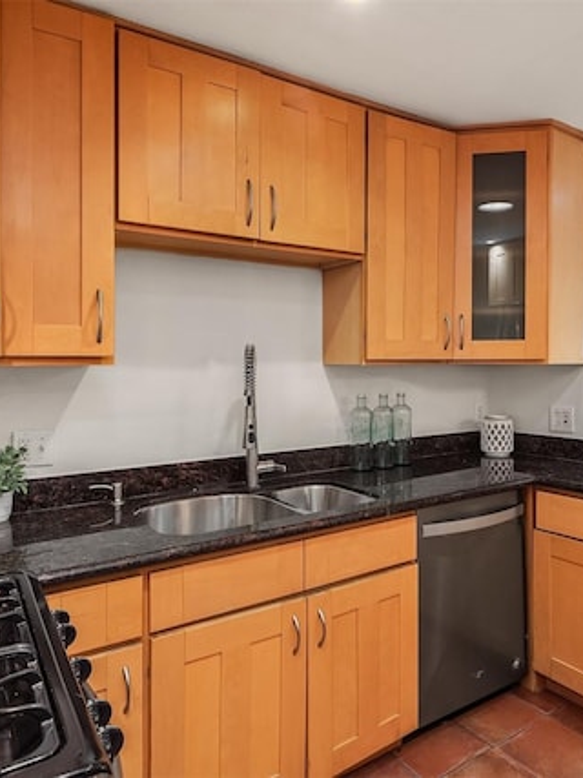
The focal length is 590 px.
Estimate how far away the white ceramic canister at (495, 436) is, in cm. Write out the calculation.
Edge pixels: (497, 414), (497, 458)
Physical size ≈ 21.1 cm
Size in pixels = 458 − 414 = 44 px
Depth = focal length × physical size ÷ size in pixels = 590 × 21.1 ÷ 44 = 282.9 cm
